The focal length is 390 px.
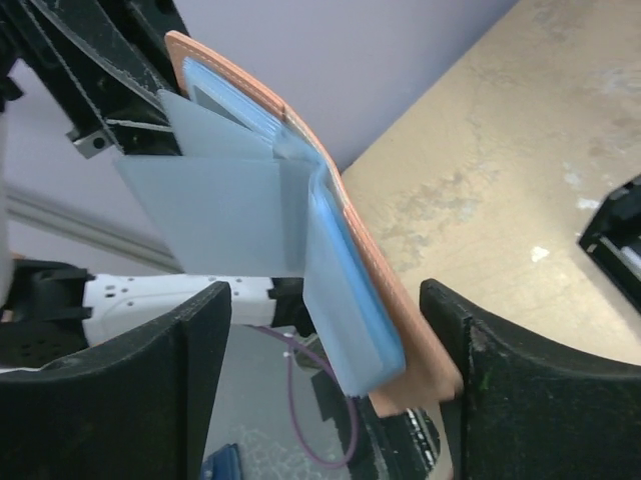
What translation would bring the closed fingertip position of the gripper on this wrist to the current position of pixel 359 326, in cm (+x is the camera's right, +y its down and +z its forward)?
(1.0, 0.7, -3.8)

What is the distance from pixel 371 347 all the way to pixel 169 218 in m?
0.12

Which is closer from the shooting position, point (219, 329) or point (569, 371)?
point (569, 371)

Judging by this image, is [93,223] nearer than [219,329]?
No

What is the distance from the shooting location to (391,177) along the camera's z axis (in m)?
0.62

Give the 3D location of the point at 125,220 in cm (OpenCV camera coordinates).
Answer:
(-35.7, -4.4, 69.3)

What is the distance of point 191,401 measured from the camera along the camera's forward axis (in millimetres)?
105

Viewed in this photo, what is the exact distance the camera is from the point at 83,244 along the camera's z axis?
677mm

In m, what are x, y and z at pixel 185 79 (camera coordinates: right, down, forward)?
(-0.055, -0.064, 0.151)

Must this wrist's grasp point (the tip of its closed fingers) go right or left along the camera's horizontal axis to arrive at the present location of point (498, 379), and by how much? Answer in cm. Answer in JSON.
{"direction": "right", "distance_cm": 3.7}

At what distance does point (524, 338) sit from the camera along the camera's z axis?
88mm

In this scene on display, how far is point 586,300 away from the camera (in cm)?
37.7

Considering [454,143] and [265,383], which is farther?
[265,383]

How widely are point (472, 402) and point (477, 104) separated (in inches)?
21.52

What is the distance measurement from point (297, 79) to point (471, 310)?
57.0cm

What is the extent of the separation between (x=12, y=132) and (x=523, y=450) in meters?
0.69

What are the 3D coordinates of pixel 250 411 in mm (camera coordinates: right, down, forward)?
(-124, 271, 637)

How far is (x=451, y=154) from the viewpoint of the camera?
555 millimetres

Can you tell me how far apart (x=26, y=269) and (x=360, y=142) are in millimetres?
529

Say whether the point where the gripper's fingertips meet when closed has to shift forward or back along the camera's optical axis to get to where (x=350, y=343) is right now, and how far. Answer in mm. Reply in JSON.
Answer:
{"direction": "back", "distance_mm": 25}

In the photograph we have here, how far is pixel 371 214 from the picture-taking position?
622 millimetres

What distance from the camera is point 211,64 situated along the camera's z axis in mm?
140

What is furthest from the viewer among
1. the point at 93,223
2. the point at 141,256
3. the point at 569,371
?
the point at 141,256

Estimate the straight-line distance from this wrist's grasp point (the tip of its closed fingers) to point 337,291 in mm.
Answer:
27

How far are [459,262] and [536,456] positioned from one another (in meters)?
0.44

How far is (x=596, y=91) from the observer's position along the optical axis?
17.46 inches

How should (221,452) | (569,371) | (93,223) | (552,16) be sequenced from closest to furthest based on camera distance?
1. (569,371)
2. (552,16)
3. (221,452)
4. (93,223)
